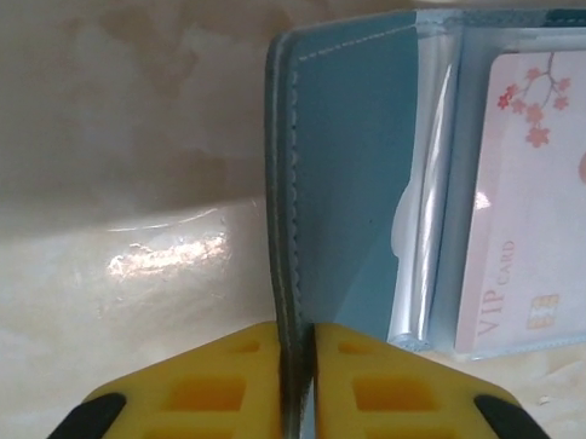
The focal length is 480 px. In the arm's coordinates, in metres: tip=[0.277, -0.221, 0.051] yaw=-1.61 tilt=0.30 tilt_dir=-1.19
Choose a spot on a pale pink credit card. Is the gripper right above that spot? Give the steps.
Pale pink credit card: pixel (582, 122)
Going straight down, the gripper lands at: (261, 253)
Gap right in the image ≈ 0.078 m
Gap up in the image ≈ 0.037 m
Image right, in the arm's axes = (cos(yaw), sin(yaw)) = (cos(-1.61), sin(-1.61)) = (-0.039, -0.999)
Image up, in the arm's axes = (-sin(yaw), cos(yaw)) = (0.999, -0.039)
Move = gap right · image right + gap up · image up = 0.078 · (-0.039, -0.999) + 0.037 · (0.999, -0.039) = (0.034, -0.079) m
Target = tip + move = (0.277, -0.221) + (0.034, -0.079) = (0.311, -0.300) m
Distance to move = √(0.034² + (-0.079)²) = 0.086 m
Lined up (within 0.02 m)? 0.086 ≥ 0.02, so no
